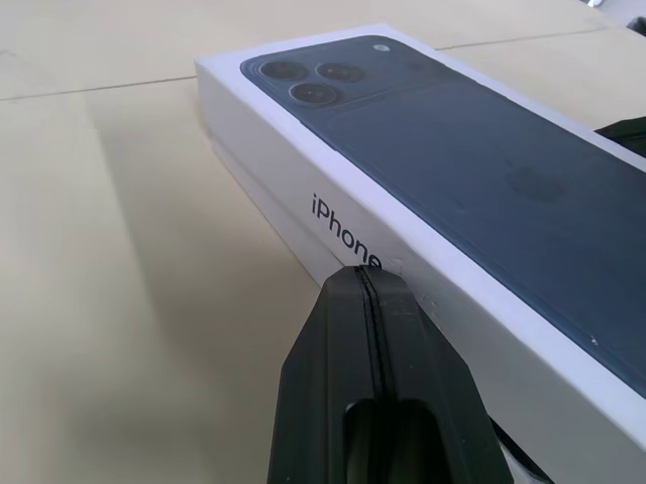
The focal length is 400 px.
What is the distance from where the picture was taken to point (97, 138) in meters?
0.153

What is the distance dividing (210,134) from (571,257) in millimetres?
140

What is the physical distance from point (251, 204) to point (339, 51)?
0.228 ft

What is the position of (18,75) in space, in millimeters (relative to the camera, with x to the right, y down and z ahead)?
(-129, -72, 165)

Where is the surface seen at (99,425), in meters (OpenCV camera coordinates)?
(-0.055, 0.045, 0.097)

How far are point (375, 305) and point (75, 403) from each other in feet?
0.264

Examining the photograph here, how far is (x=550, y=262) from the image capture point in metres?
0.089

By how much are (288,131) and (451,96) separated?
0.225 feet

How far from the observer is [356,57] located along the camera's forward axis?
154 millimetres

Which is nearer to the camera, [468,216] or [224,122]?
[468,216]

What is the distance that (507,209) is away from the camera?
0.100 metres

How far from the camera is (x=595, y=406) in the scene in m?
0.068

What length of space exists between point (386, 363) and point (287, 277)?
0.248ft

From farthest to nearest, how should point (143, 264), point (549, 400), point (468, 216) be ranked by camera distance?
point (143, 264) > point (468, 216) > point (549, 400)

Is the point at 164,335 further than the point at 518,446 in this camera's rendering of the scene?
Yes

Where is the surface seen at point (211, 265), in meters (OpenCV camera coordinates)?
(-0.037, 0.007, 0.131)

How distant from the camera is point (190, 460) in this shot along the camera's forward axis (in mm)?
96

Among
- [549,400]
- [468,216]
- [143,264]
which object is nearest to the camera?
[549,400]

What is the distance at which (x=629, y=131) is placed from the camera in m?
0.144

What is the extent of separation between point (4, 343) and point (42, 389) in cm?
1.8

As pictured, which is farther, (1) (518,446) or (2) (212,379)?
(2) (212,379)

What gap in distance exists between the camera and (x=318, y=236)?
115 mm

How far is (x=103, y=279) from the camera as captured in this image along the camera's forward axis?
11.9 cm
